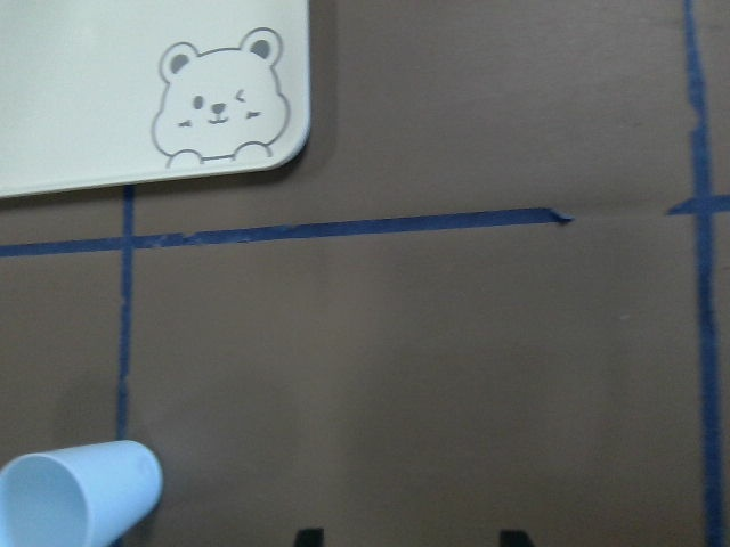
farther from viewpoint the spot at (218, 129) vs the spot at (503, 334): the spot at (218, 129)
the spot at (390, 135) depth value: 36.1 cm
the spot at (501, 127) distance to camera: 34.4 cm
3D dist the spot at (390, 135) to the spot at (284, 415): 20.7 cm
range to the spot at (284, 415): 36.5 cm
